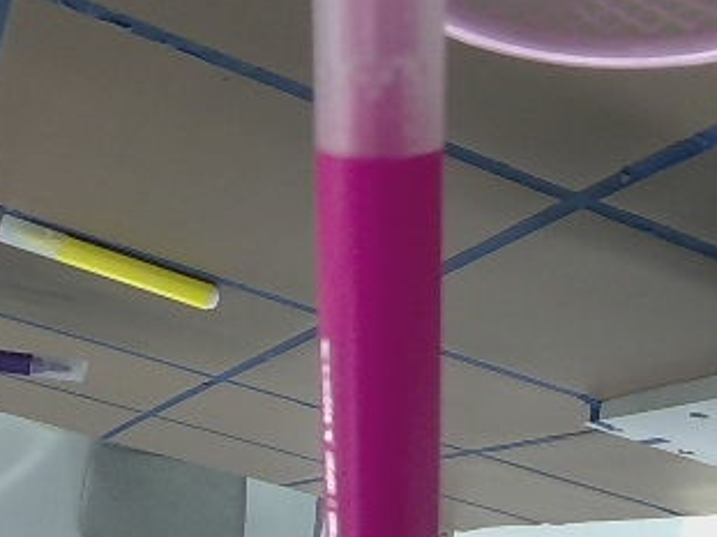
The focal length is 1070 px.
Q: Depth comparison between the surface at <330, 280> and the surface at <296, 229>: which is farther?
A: the surface at <296, 229>
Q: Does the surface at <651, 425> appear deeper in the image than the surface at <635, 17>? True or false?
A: true
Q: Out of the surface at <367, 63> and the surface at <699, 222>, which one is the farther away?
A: the surface at <699, 222>
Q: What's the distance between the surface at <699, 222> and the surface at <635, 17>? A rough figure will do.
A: 29 centimeters
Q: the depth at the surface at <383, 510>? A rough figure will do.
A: 14 centimeters
